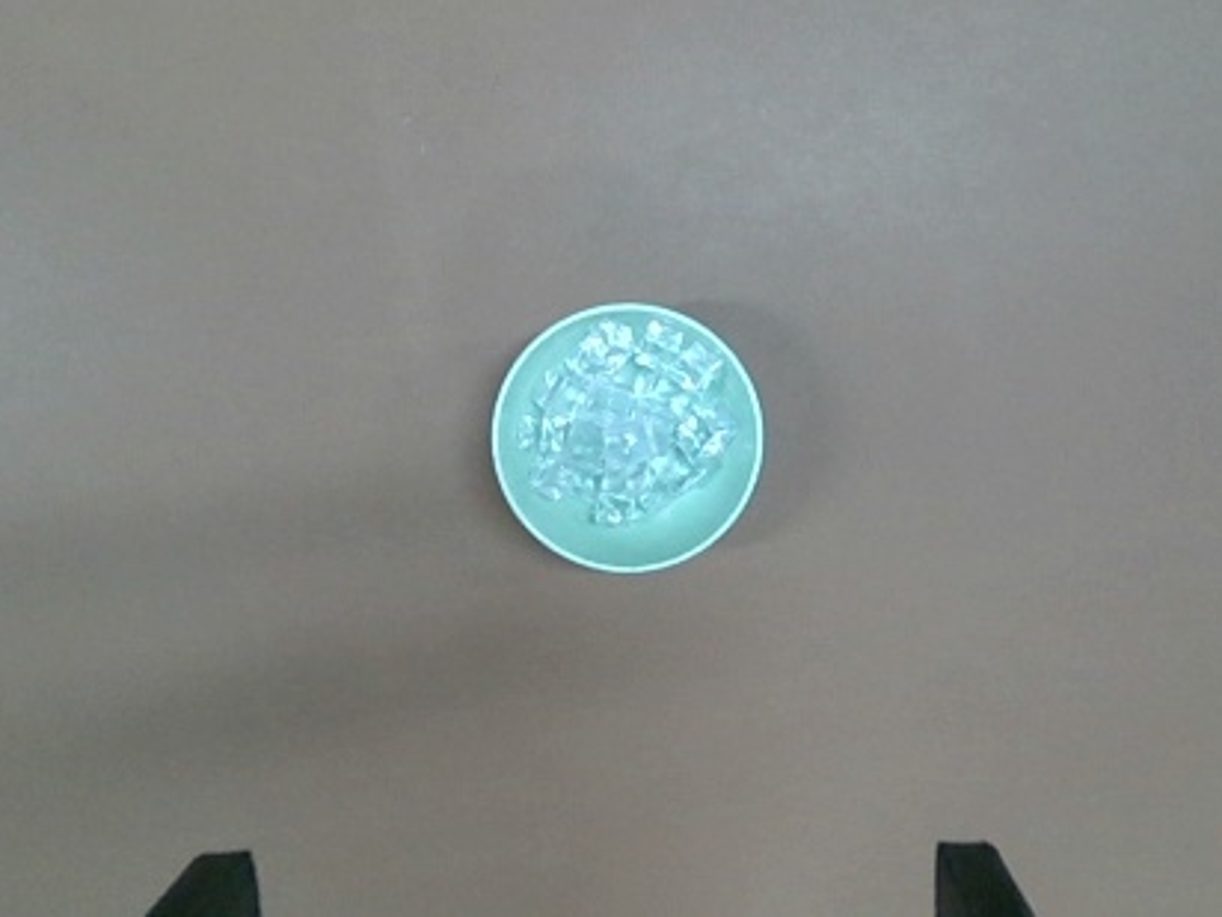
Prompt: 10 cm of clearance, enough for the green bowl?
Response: Nope.

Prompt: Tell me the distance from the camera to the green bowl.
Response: 59.6 cm.

